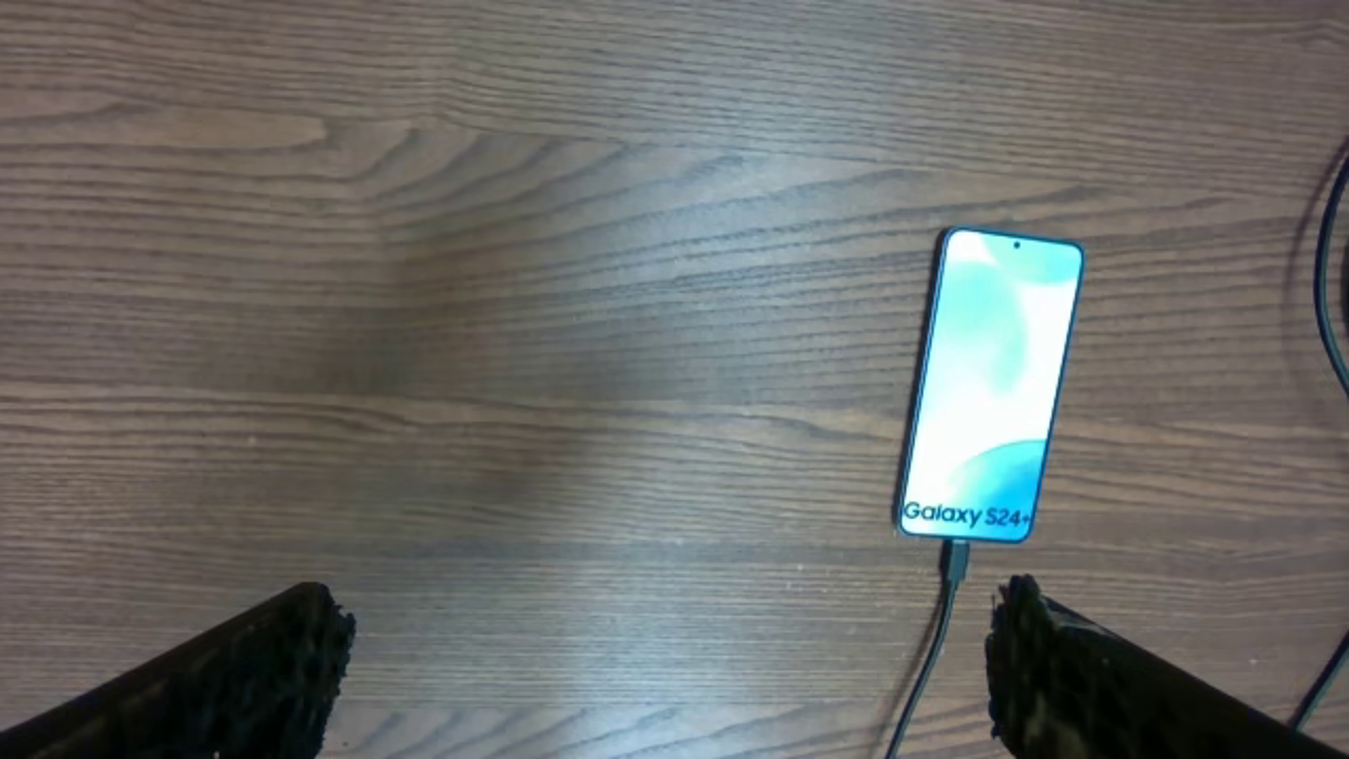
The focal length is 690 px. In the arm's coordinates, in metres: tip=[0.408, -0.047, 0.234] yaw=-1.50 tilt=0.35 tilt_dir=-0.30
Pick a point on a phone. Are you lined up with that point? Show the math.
Phone: pixel (1008, 275)
Spot straight below the gripper: (609, 387)
Error right in the image: about 0.195 m
Error up in the image: about 0.056 m
Image right, in the arm's axes = (cos(yaw), sin(yaw)) = (cos(-1.50), sin(-1.50)) = (0.071, -0.997)
Image up, in the arm's axes = (-sin(yaw), cos(yaw)) = (0.997, 0.071)
Move = error right * image right + error up * image up = 0.195 * (0.071, -0.997) + 0.056 * (0.997, 0.071) = (0.070, -0.190) m
Goal = tip + move = (0.408, -0.047) + (0.070, -0.190) = (0.478, -0.237) m
Length of the move = sqrt(0.070^2 + (-0.190)^2) = 0.202 m
Lined up (within 0.02 m)? 0.202 >= 0.02, so no
